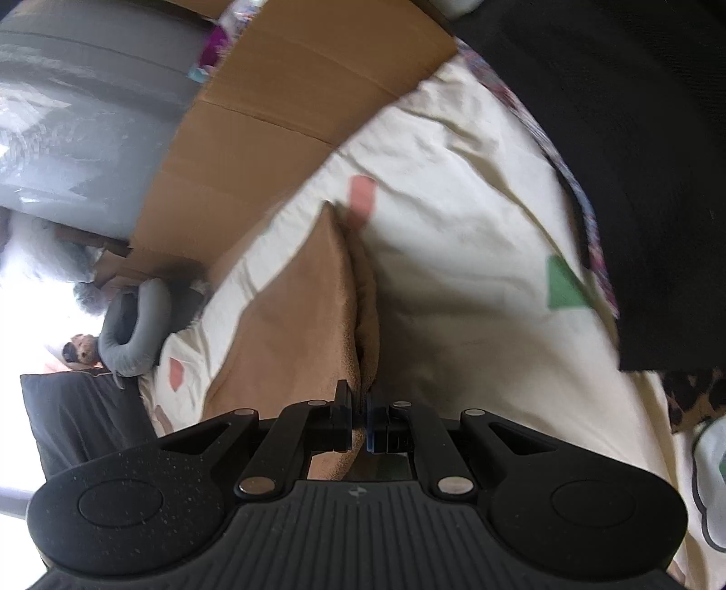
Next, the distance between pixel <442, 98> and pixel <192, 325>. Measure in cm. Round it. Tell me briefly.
The actual distance between pixel <442, 98> and pixel <192, 325> is close to 66cm.
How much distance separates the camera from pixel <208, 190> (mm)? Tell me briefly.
In camera coordinates, pixel <208, 190> has a depth of 501mm.
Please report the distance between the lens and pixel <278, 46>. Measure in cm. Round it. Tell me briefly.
The depth of pixel <278, 46> is 25cm.
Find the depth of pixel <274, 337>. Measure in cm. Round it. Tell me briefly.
Pixel <274, 337> has a depth from the camera of 36cm.
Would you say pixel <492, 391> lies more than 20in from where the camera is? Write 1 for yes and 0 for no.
0
